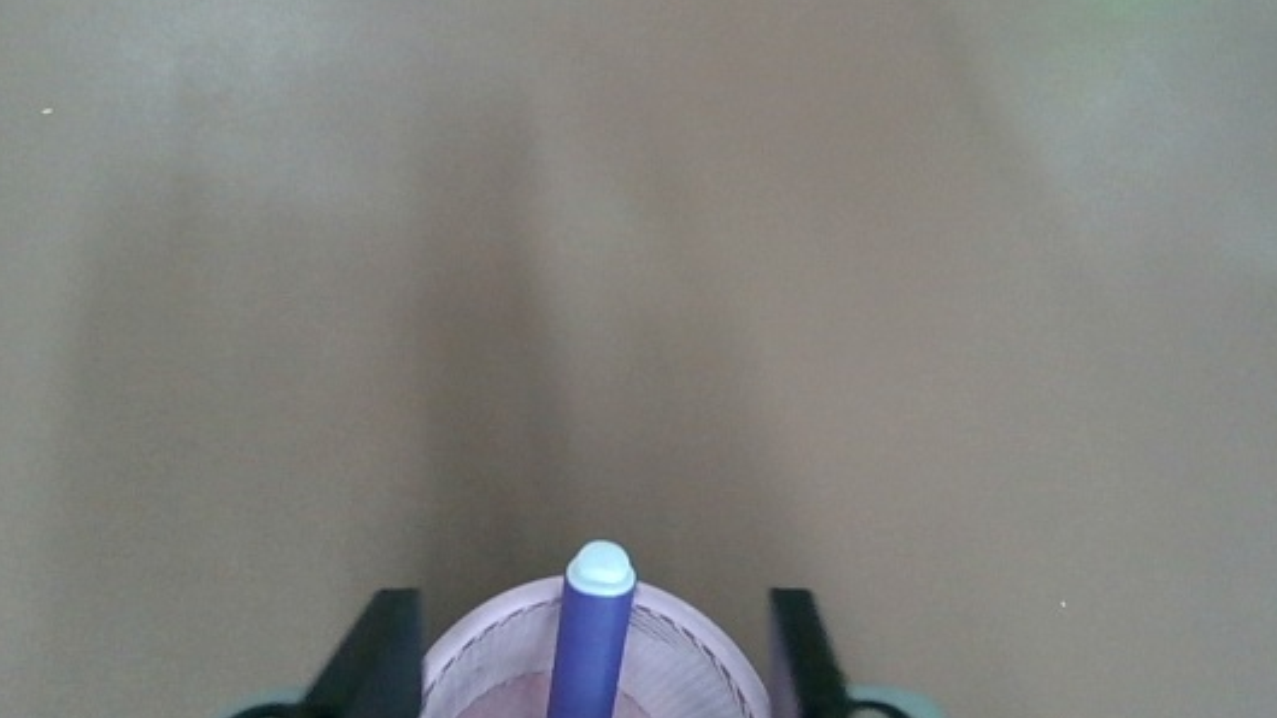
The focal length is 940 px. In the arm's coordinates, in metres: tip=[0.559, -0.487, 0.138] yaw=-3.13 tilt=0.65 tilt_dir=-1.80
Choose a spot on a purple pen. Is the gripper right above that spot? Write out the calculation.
Purple pen: at (589, 707)
Going straight down, the gripper lands at: (567, 675)
Error right in the image ~ 0.006 m
Error up in the image ~ -0.006 m
Image right, in the arm's axes = (cos(yaw), sin(yaw)) = (cos(-3.13), sin(-3.13)) = (-1.000, -0.012)
Image up, in the arm's axes = (-sin(yaw), cos(yaw)) = (0.012, -1.000)
Move = error right * image right + error up * image up = 0.006 * (-1.000, -0.012) + (-0.006) * (0.012, -1.000) = (-0.006, 0.006) m
Goal = tip + move = (0.559, -0.487) + (-0.006, 0.006) = (0.553, -0.481) m
Distance to move = sqrt((-0.006)**2 + 0.006**2) = 0.008 m
Lined up (within 0.02 m)? 0.008 < 0.02, so yes
